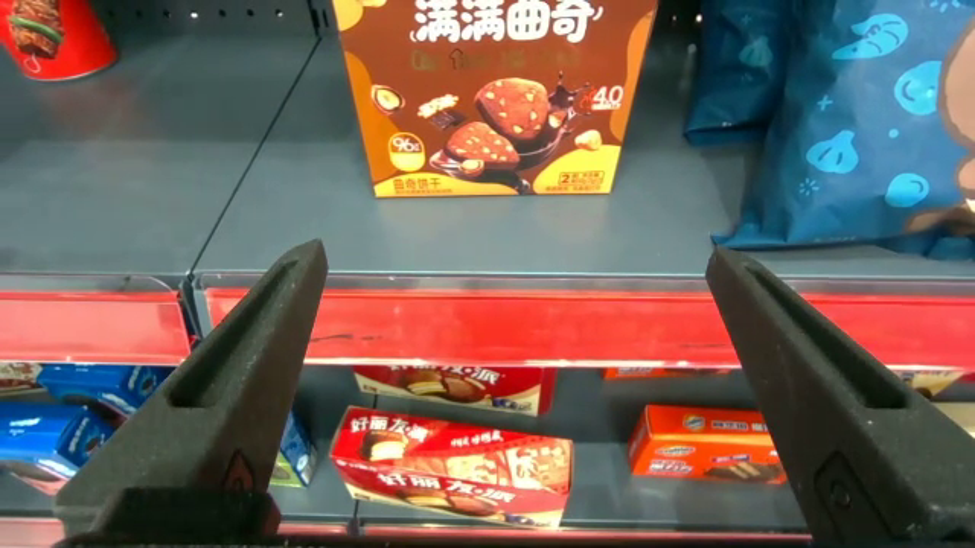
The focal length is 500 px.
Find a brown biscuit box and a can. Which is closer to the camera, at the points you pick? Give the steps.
Brown biscuit box: pixel (495, 81), depth ≈ 22.1 cm
Can: pixel (52, 31), depth ≈ 36.5 cm
Compare the depths: 22.1 < 36.5
Closer to the camera: brown biscuit box
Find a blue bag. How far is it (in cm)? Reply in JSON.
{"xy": [864, 180], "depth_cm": 20.5}
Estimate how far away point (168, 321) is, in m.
0.253
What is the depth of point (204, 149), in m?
0.319
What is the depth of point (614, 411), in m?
0.619
